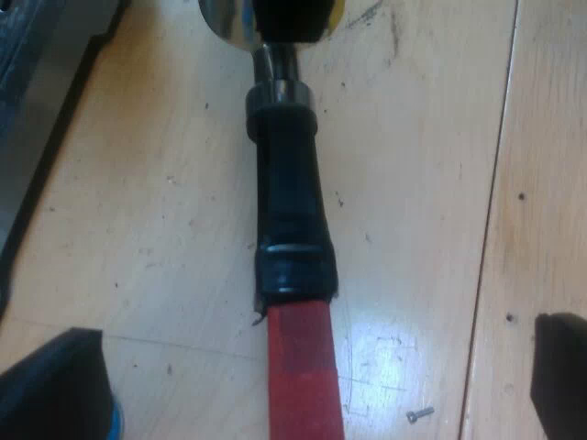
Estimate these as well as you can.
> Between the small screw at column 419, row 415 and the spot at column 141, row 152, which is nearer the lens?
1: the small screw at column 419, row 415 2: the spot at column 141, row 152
1
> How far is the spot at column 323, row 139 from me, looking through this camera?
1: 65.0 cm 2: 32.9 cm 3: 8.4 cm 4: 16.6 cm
2
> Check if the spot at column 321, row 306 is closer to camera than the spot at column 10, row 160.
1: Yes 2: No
1
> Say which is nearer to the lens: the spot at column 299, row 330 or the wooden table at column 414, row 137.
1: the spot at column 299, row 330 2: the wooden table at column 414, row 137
1
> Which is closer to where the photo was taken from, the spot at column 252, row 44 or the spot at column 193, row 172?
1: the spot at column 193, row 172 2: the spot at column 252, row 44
2
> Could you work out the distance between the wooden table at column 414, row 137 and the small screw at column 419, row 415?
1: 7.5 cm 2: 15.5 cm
2
